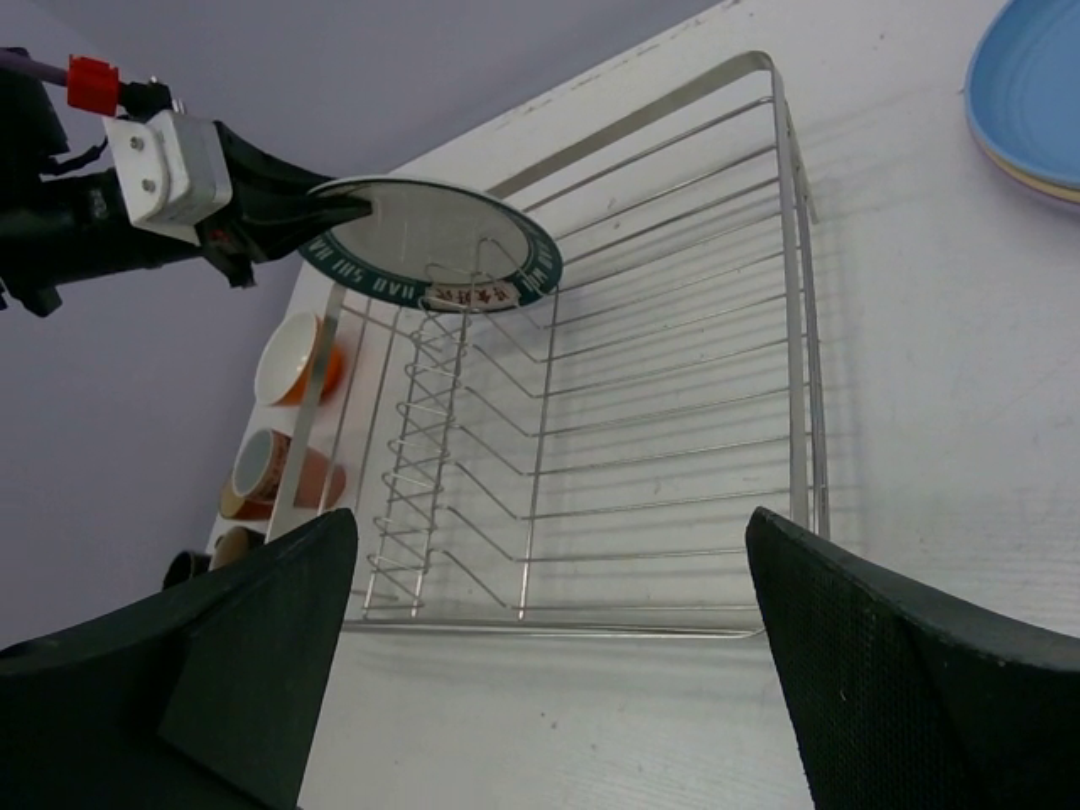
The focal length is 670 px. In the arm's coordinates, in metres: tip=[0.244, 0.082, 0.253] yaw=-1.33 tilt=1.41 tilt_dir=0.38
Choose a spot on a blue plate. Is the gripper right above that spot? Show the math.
Blue plate: pixel (1025, 63)
Going straight down, the gripper lands at: (876, 634)
Error right in the picture ≈ 0.140 m
Error up in the picture ≈ 0.271 m
Picture right, in the arm's axes = (cos(yaw), sin(yaw)) = (cos(-1.33), sin(-1.33)) = (0.238, -0.971)
Picture up, in the arm's axes = (-sin(yaw), cos(yaw)) = (0.971, 0.238)
Move = error right * picture right + error up * picture up = 0.140 * (0.238, -0.971) + 0.271 * (0.971, 0.238) = (0.296, -0.071) m
New position = tip + move = (0.244, 0.082) + (0.296, -0.071) = (0.540, 0.011) m
Distance to move = sqrt(0.296^2 + (-0.071)^2) = 0.304 m
Lined up (within 0.02 m)? 0.304 >= 0.02, so no
